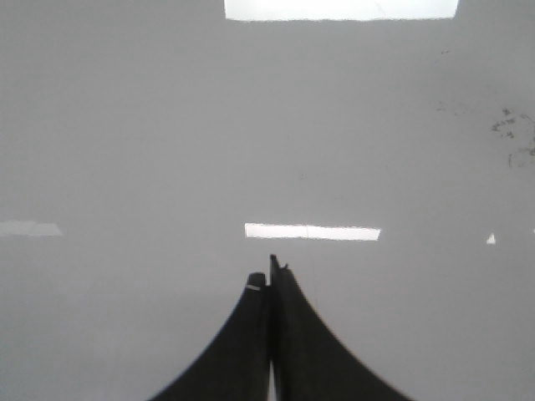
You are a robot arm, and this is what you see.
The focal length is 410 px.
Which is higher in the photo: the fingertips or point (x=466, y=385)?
the fingertips
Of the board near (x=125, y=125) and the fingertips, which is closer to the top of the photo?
the board near (x=125, y=125)
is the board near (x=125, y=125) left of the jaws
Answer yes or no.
yes
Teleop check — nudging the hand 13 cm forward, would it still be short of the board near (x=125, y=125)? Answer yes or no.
yes
